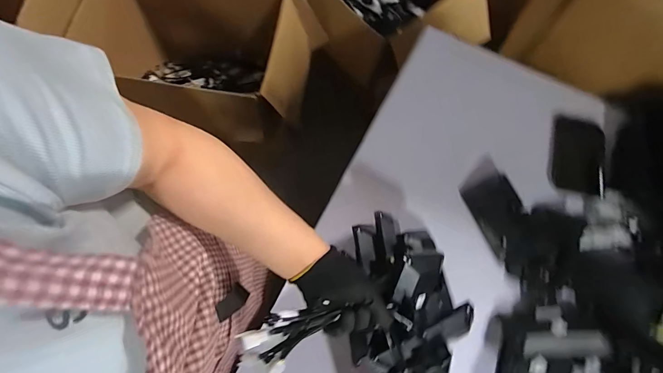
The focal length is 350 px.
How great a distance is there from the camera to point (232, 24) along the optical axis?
4.605ft

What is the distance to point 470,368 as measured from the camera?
58.8cm

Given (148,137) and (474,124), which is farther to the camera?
(474,124)

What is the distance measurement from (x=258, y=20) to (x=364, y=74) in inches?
18.08

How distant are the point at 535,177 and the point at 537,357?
331 millimetres

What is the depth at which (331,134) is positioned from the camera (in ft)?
4.812

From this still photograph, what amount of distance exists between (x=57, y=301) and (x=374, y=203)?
561mm

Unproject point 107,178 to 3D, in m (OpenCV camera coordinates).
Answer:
(-0.146, -0.005, 0.231)

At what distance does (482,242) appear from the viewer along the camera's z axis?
26.94 inches

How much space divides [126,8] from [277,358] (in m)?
1.485

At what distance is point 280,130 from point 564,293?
3.813 ft

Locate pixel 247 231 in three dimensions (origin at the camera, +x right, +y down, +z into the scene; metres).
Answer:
(-0.090, 0.049, 0.382)

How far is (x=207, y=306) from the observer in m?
0.339

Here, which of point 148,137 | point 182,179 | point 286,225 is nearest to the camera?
point 148,137

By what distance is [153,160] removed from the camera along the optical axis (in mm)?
296

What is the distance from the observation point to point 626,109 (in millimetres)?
740

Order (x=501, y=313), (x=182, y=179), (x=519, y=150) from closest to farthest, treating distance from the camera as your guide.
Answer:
(x=182, y=179) → (x=501, y=313) → (x=519, y=150)

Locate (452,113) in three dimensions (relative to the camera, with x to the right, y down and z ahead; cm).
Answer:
(25.3, -15.2, 73.9)

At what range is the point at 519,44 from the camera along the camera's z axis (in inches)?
35.80

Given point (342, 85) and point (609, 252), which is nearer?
point (609, 252)

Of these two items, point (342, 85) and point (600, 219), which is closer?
point (600, 219)

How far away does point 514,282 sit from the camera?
63.9cm

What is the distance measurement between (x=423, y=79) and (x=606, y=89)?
1.294ft
